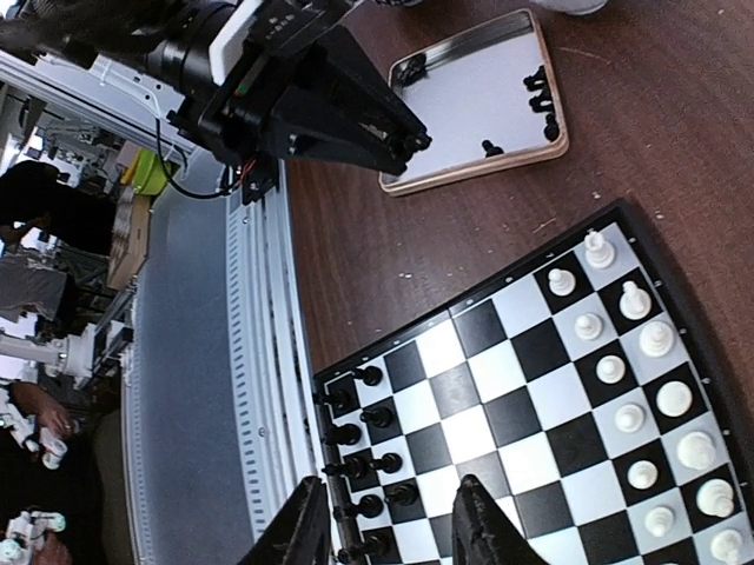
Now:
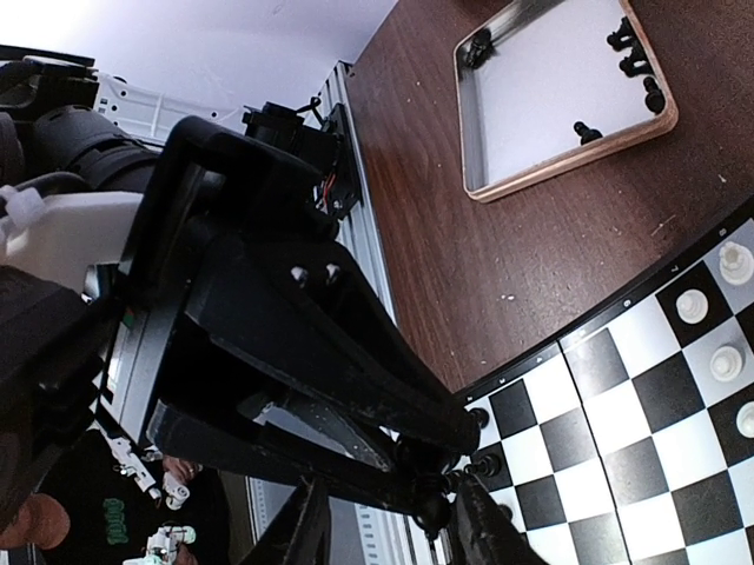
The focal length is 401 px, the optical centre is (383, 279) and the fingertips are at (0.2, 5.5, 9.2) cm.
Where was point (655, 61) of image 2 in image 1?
[558, 103]
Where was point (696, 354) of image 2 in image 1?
[564, 320]
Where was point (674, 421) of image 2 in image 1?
[545, 372]
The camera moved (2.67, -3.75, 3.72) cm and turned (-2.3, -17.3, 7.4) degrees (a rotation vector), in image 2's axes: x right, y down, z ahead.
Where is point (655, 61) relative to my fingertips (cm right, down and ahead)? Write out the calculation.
In image 1: (558, 103)
Lens distortion: too large to triangulate
Estimated depth: about 17.5 cm
Right of the camera: about 16.2 cm
Down from the camera: about -13.0 cm
Offset = (right, down, depth) - fingertips = (16.2, -13.0, 17.5) - (0.2, 5.5, 9.2) = (16.0, -18.5, 8.3) cm
Between the fingers? no
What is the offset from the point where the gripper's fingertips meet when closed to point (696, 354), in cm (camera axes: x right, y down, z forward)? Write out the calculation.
In image 1: (564, 320)
Lens distortion: too large to triangulate
Estimated depth: about 14.6 cm
Right of the camera: about 14.8 cm
Down from the camera: about 3.5 cm
Offset = (right, down, depth) - fingertips = (14.8, 3.5, 14.6) - (0.2, 5.5, 9.2) = (14.6, -2.0, 5.4) cm
Between the fingers? no
